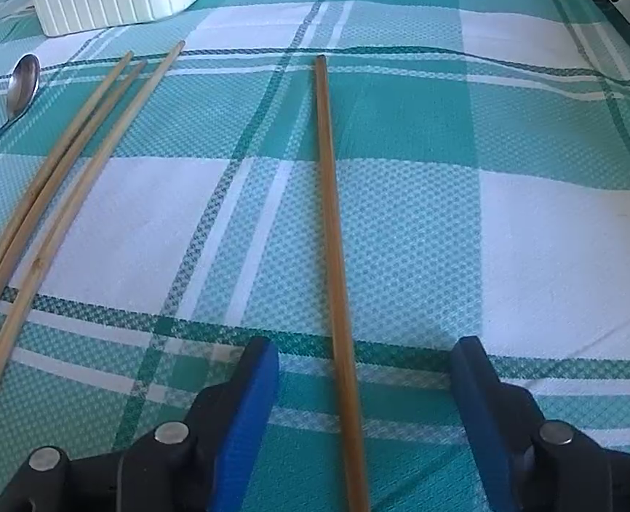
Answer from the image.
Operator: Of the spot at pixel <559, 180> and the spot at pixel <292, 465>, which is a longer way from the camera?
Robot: spot at pixel <559, 180>
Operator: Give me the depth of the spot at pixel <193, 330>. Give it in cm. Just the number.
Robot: 13.7
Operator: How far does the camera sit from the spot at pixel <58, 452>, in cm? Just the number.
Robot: 7.0
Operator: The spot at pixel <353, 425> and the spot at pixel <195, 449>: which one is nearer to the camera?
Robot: spot at pixel <195, 449>
